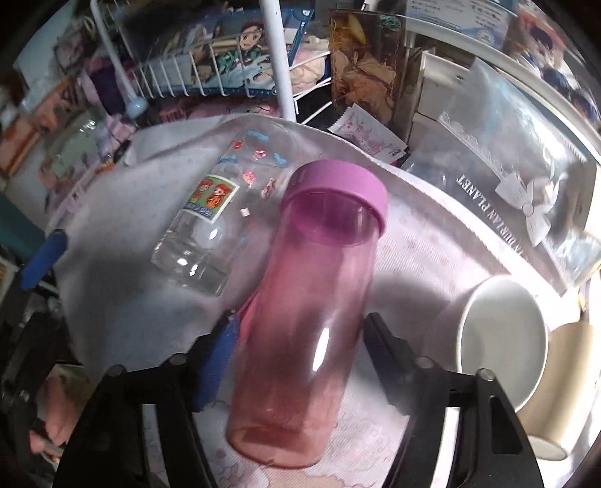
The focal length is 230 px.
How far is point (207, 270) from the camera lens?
0.14m

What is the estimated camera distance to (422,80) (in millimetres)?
142

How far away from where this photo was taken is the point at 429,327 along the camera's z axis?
0.15 meters

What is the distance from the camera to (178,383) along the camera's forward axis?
6.2 cm

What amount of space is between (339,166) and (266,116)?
3.96 inches

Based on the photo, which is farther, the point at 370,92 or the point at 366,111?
the point at 366,111

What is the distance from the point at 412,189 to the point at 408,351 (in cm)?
13.4

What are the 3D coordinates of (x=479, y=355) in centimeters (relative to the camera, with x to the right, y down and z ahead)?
(13.6, 7.6, 12.3)

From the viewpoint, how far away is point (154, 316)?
17.1 centimetres

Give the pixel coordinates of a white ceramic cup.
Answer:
(504,337)

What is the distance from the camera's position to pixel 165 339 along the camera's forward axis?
0.529ft

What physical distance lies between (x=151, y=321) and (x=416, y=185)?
0.25m

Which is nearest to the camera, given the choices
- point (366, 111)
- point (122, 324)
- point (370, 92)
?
point (122, 324)

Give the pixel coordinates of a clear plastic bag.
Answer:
(525, 173)

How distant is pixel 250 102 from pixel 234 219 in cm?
18.3

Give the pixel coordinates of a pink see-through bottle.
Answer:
(300, 323)

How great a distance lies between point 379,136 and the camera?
0.22 meters

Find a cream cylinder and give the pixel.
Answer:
(567,379)

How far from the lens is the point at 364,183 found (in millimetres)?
122

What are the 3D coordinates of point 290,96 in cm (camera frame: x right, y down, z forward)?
(-0.7, -13.0, 15.7)

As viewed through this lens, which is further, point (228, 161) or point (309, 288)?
point (228, 161)
